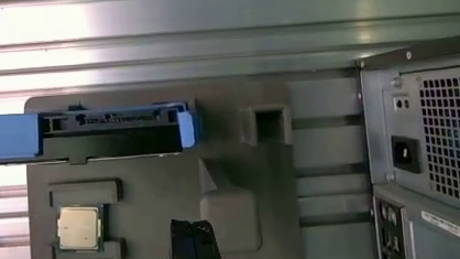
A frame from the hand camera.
How wide should I open the fingers to get around the processor chip at (77, 223)? Give it in inches.
1.3 inches.

